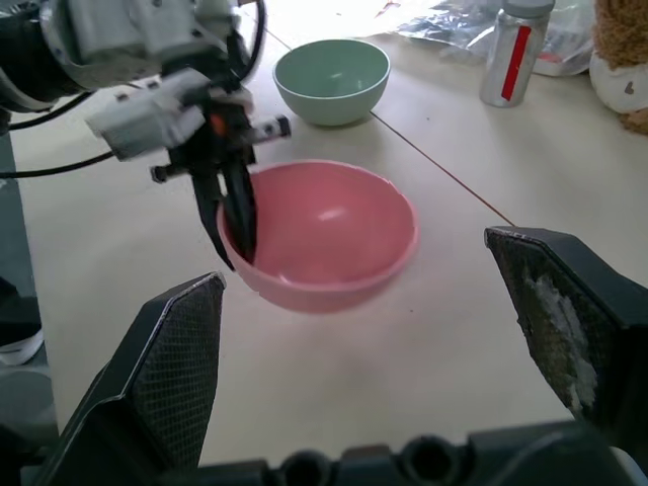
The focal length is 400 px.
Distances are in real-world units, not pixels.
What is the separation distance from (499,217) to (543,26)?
205mm

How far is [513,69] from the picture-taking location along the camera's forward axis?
1.408ft

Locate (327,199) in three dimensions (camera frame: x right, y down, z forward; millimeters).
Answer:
(6, -30, 283)

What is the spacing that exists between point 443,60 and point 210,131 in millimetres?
437

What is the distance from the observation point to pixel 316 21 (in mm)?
619

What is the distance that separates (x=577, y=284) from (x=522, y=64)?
0.444 m

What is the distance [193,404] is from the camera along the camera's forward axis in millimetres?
76

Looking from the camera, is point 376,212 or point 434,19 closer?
point 376,212

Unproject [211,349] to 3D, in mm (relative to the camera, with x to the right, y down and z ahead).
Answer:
(-24, 24, 88)

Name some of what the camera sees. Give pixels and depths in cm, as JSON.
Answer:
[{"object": "green bowl", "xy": [332, 77], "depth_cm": 49.9}]

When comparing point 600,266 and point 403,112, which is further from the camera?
point 403,112

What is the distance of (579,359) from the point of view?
6.6cm

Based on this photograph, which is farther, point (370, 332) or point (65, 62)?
point (370, 332)

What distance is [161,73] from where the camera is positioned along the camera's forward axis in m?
0.225

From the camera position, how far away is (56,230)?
0.390 meters

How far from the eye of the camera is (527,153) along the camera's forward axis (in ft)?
1.390

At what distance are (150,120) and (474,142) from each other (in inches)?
14.09

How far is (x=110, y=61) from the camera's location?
229 millimetres
